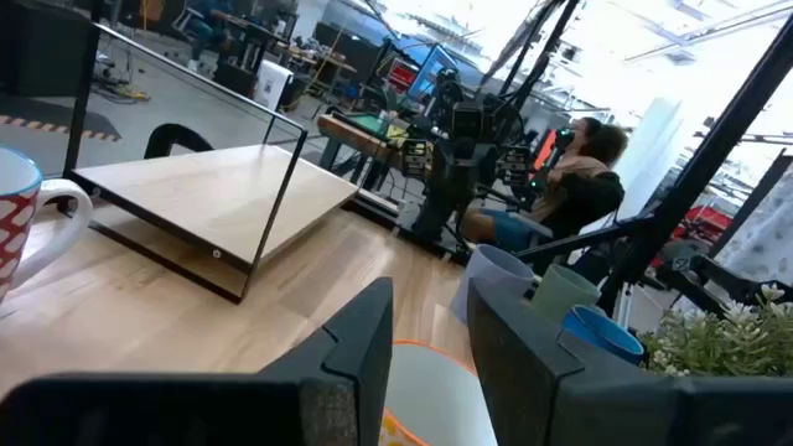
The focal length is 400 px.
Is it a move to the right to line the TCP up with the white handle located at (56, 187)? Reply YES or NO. NO
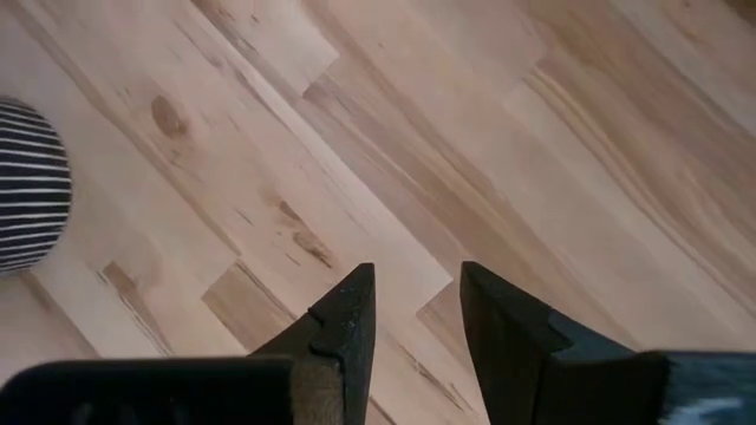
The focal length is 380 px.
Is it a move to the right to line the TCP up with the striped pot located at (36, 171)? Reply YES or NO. NO
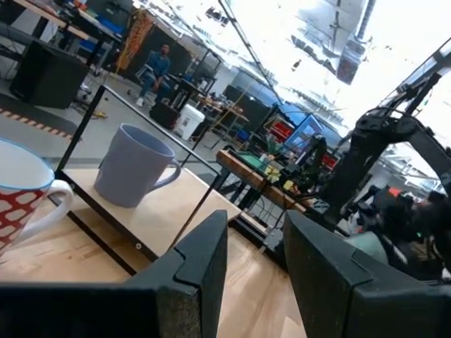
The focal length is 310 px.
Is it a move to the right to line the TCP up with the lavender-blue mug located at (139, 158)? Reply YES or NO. NO
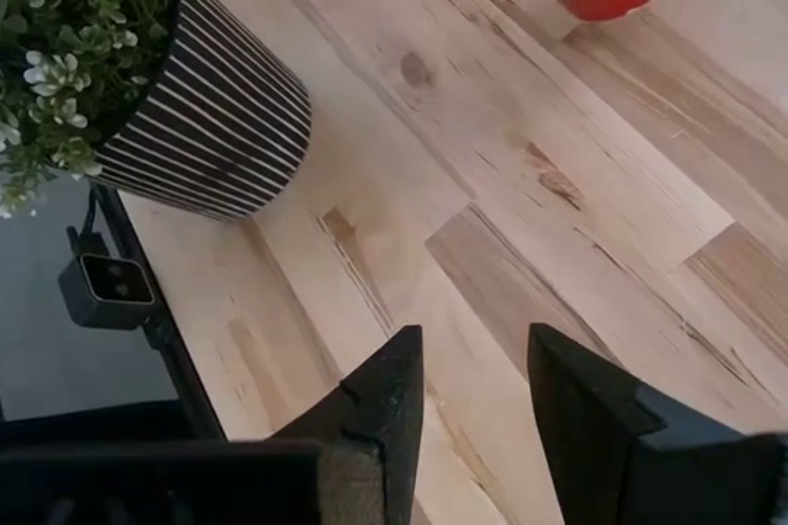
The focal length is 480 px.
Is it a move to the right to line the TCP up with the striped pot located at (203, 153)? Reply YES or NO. NO
